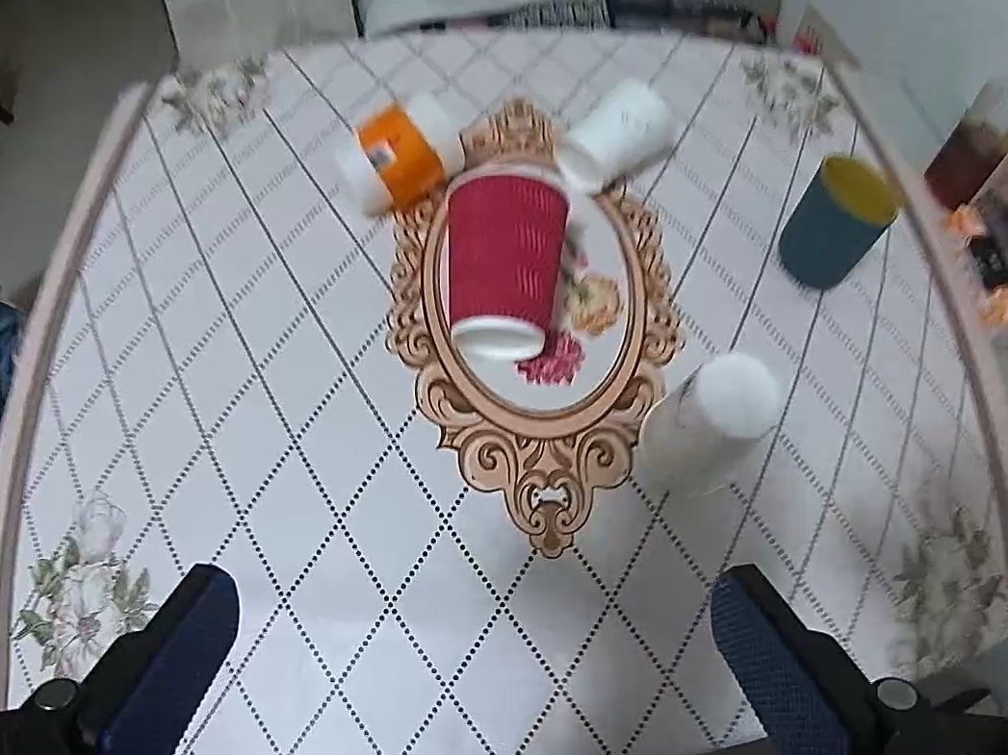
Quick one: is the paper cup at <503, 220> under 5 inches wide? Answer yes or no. yes
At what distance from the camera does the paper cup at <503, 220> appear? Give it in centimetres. 36.2 centimetres
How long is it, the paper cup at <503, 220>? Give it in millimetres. 123 millimetres
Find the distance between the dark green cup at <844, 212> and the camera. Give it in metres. 0.337 metres
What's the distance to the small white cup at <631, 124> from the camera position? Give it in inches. 16.3 inches
